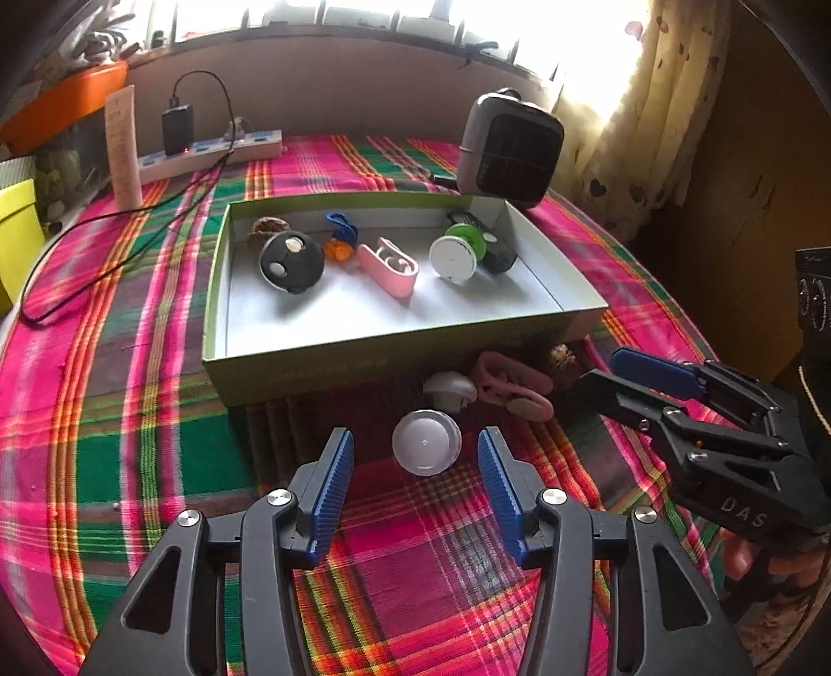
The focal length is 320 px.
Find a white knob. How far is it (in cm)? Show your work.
Position in the image: (450, 390)
Opposite edges: (432, 403), (467, 378)
Size in the image = √((467 − 432)² + (403 − 378)²) = 43 px
True size ≈ 2.0 cm
Distance from the camera = focal length × true size / size in the image = 320 × 2.0 / 43 = 14.9 cm
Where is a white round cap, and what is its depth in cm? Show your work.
Position in the image: (427, 442)
Opposite edges: (391, 443), (461, 443)
Size in the image = 461 − 391 = 70 px
True size ≈ 2.8 cm
Distance from the camera = focal length × true size / size in the image = 320 × 2.8 / 70 = 12.8 cm
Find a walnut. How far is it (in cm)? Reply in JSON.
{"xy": [564, 359], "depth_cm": 16.1}
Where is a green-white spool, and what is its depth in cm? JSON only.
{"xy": [457, 255], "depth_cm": 21.0}
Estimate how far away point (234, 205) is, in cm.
18.4
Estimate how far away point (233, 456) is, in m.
0.121
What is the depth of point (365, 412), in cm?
15.0
